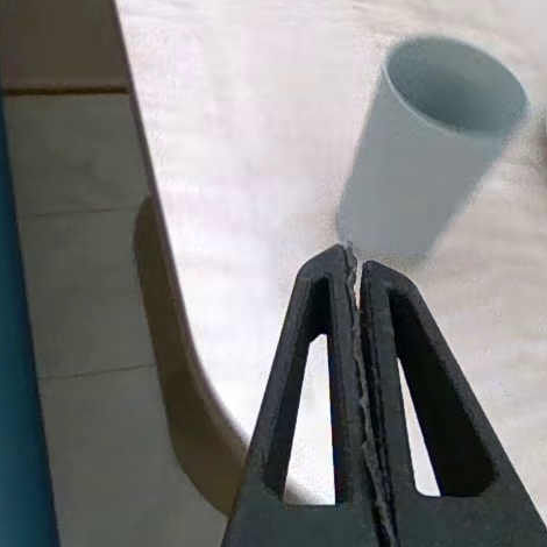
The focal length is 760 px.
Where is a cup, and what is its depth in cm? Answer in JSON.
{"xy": [424, 151], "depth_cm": 36.3}
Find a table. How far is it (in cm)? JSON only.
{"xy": [255, 28], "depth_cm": 55.4}
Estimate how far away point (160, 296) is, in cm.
135.2
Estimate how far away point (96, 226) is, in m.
1.426
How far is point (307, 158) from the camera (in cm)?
48.4
